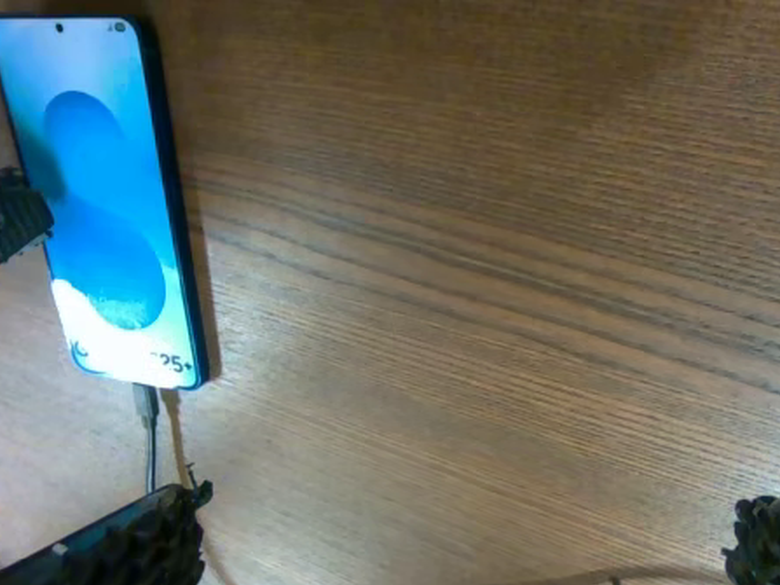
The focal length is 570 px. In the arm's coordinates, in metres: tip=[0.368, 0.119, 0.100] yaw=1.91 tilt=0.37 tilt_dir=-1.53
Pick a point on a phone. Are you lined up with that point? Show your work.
Phone: at (79, 70)
Spot straight below the gripper: (585, 321)
Offset right in the picture: about -0.208 m
Offset up in the picture: about 0.084 m
Picture right, in the arm's axes = (cos(yaw), sin(yaw)) = (cos(1.91), sin(1.91)) = (-0.333, 0.943)
Picture up, in the arm's axes = (-sin(yaw), cos(yaw)) = (-0.943, -0.333)
Move = offset right * picture right + offset up * picture up = -0.208 * (-0.333, 0.943) + 0.084 * (-0.943, -0.333) = (-0.010, -0.224) m
New position = tip + move = (0.368, 0.119) + (-0.010, -0.224) = (0.358, -0.105) m
Length of the move = sqrt((-0.010)^2 + (-0.224)^2) = 0.224 m
Lined up (within 0.02 m)? 0.224 >= 0.02, so no
